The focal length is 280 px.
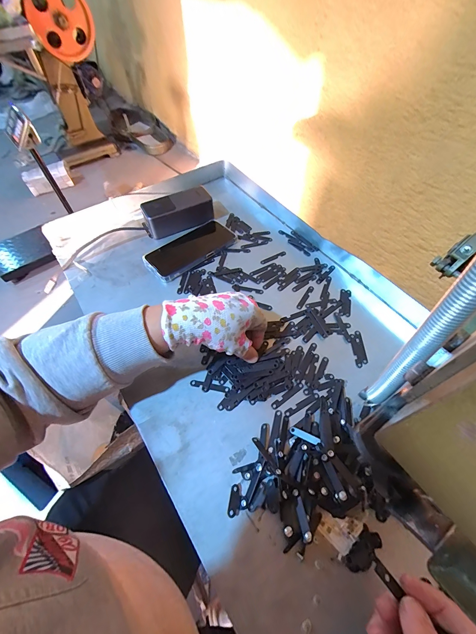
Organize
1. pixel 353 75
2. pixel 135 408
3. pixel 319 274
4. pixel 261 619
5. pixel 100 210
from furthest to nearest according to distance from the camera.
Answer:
pixel 353 75 > pixel 100 210 > pixel 319 274 > pixel 135 408 > pixel 261 619

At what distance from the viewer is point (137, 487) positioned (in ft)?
1.452

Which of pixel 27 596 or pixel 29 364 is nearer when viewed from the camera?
pixel 27 596

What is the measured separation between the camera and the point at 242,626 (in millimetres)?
241

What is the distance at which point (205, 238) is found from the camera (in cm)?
58.7

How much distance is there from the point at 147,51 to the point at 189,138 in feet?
1.761

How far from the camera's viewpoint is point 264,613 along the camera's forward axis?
246mm

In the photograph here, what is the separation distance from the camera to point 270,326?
41.0 centimetres

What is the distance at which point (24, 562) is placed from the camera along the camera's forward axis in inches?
8.60

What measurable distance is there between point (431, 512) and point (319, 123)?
1424mm

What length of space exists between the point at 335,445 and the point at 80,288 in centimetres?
45.7

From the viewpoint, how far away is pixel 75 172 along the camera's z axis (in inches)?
81.41

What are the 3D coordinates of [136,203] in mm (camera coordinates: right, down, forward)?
(-209, -234, 573)

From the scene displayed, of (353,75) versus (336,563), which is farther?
(353,75)

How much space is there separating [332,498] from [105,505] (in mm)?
344

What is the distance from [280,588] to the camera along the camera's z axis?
0.255 m

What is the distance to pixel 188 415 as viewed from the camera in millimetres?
346

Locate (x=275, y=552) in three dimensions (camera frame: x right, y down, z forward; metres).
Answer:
(0.036, 0.228, 0.269)

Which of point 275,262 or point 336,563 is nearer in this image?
point 336,563

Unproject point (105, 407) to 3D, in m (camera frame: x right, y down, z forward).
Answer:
(-0.342, 0.233, 0.721)

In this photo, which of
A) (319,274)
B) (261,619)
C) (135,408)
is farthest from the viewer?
(319,274)

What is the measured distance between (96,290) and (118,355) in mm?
231

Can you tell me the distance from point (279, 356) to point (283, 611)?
24.7 cm
